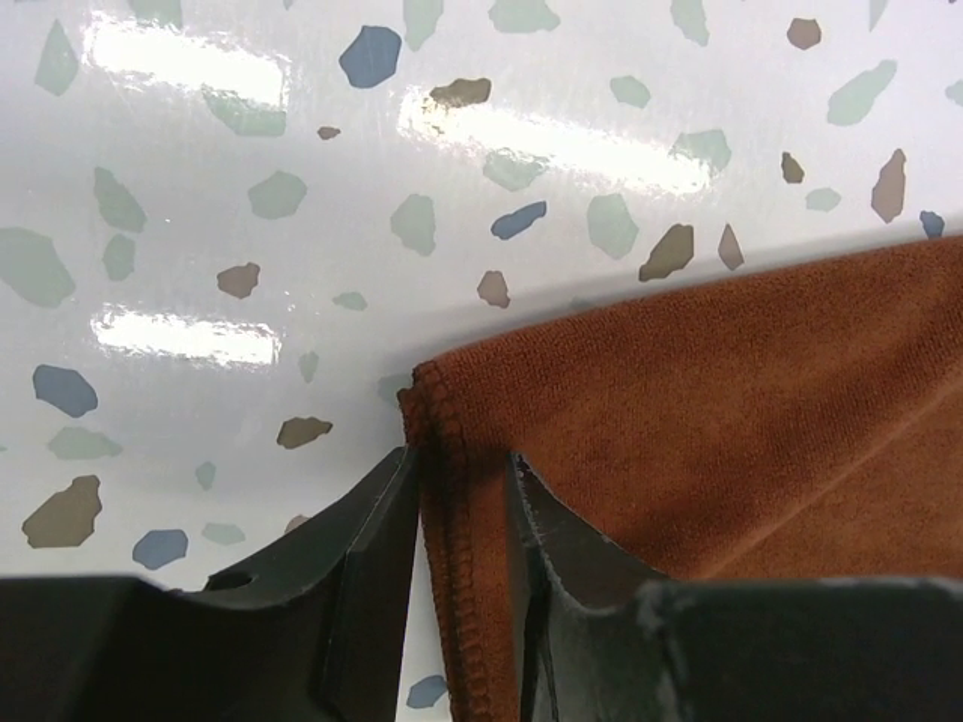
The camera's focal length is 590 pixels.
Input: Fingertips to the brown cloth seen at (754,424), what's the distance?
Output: 0.092 m
